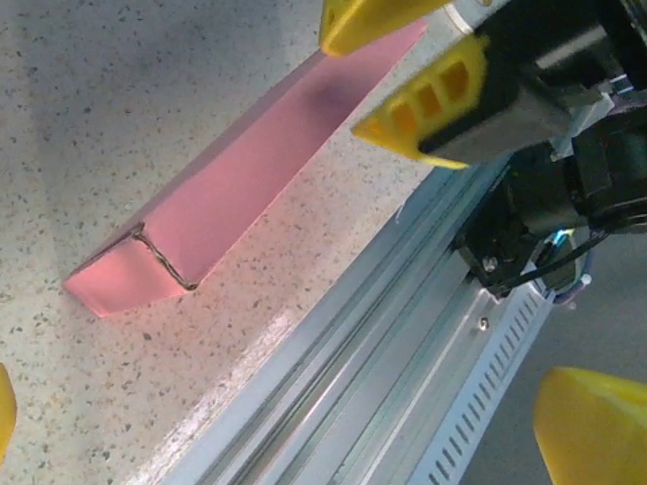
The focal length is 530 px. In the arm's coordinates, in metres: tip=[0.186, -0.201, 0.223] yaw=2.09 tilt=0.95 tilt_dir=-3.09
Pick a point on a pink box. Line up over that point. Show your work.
Pink box: pixel (173, 243)
Where the gripper would land: (54, 387)
Error right in the picture ≈ 0.010 m
Error up in the picture ≈ 0.047 m
Picture right, in the arm's axes = (cos(yaw), sin(yaw)) = (cos(2.09), sin(2.09)) = (-0.496, 0.868)
Picture up, in the arm's axes = (-sin(yaw), cos(yaw)) = (-0.868, -0.496)
Move = error right × picture right + error up × picture up = 0.010 × (-0.496, 0.868) + 0.047 × (-0.868, -0.496) = (-0.046, -0.015) m
Goal = tip + move = (0.186, -0.201) + (-0.046, -0.015) = (0.140, -0.216) m
Length of the move = √((-0.046)² + (-0.015)²) = 0.048 m
Already lined up (within 0.02 m)? 0.048 ≥ 0.02, so no
